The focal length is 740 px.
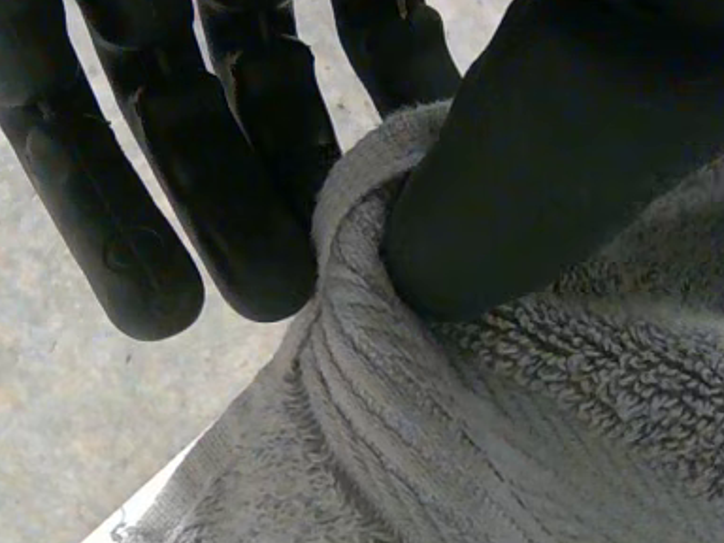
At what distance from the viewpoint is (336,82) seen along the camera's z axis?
728 mm

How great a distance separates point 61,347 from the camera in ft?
2.101

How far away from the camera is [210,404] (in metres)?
0.694

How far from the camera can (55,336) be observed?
0.639m

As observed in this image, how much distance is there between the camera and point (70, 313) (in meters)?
0.643

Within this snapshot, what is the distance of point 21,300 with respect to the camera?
0.627 meters

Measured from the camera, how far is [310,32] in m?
0.715

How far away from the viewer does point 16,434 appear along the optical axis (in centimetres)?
62.9
